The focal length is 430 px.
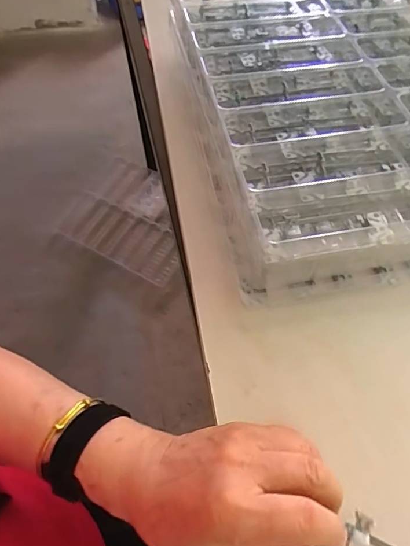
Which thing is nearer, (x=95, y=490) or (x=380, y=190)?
(x=95, y=490)

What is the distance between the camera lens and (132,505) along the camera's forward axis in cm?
27.5

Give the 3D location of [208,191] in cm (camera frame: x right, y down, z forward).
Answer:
(0.5, -8.7, 45.4)

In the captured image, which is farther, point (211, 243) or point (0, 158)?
point (0, 158)

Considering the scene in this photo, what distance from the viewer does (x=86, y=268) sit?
129.7cm

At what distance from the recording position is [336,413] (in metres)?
0.333

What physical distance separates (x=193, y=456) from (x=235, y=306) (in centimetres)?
14.4

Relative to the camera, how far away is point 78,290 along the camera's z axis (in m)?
1.277

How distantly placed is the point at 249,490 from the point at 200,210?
0.282 metres

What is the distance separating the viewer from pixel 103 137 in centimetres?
163.1

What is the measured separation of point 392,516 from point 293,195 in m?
0.248

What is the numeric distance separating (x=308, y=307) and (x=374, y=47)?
32.4cm

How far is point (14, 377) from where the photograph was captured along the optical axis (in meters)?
0.338

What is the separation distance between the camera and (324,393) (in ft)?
1.115

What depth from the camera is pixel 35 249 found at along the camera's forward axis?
1346 millimetres

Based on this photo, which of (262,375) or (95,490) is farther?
(262,375)

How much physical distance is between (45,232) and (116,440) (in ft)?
3.854

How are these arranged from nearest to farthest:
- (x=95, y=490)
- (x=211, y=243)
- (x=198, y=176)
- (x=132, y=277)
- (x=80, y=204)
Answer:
1. (x=95, y=490)
2. (x=211, y=243)
3. (x=198, y=176)
4. (x=132, y=277)
5. (x=80, y=204)

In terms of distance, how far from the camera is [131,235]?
52.70 inches

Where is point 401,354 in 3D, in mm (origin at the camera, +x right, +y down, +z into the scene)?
(167, 68, 355)

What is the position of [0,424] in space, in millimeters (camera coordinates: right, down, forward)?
(-147, 109, 321)

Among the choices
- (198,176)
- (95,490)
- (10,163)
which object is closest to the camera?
(95,490)

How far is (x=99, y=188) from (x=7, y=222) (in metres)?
0.306
